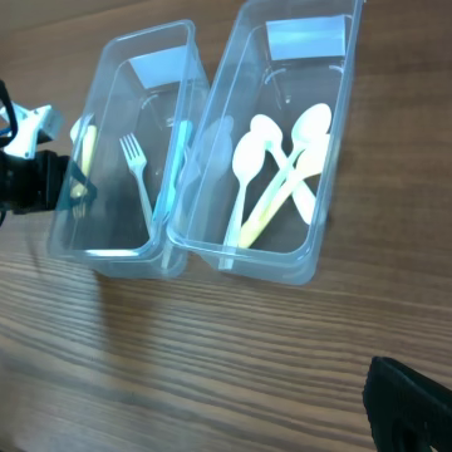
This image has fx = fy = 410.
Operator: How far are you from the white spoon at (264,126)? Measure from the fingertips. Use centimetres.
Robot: 43.6 cm away.
